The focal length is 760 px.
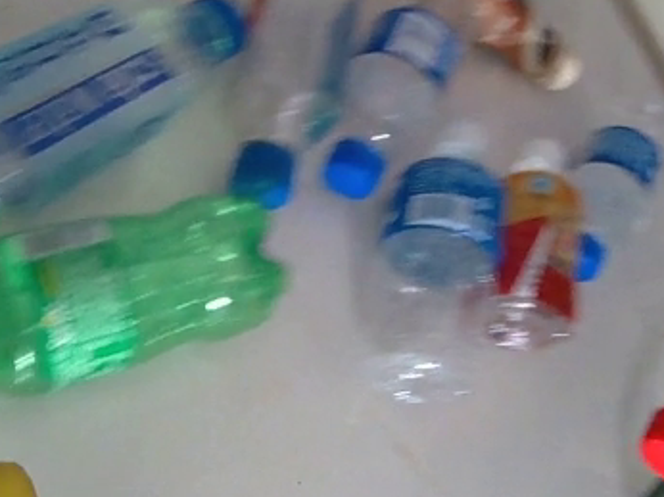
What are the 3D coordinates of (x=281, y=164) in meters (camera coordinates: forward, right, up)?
(0.359, -0.023, 0.040)

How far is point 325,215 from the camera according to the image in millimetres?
413

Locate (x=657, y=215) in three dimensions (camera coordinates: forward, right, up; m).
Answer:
(0.580, 0.259, 0.026)

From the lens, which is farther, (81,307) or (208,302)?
(208,302)

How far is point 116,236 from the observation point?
0.954ft

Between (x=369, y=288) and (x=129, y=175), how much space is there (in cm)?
13.7

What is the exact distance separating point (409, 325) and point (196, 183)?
0.452ft

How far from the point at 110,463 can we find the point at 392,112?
0.710 ft

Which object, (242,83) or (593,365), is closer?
(242,83)

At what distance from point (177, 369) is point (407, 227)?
0.130 m

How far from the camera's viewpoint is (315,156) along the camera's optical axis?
0.423m

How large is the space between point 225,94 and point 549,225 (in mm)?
192

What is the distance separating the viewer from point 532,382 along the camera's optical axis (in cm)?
45.0

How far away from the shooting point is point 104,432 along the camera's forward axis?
321mm

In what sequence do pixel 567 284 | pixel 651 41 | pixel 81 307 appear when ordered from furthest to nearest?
pixel 651 41
pixel 567 284
pixel 81 307

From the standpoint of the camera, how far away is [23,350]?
27.0cm

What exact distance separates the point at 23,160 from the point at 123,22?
79mm

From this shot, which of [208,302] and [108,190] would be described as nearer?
[208,302]

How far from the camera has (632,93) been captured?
2.038 ft

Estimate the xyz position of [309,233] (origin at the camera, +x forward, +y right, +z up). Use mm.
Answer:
(404, -11, 8)

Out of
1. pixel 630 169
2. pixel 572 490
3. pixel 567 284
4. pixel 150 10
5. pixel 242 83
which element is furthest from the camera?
pixel 630 169

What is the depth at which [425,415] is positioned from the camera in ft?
1.321

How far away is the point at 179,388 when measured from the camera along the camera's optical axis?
0.342 m
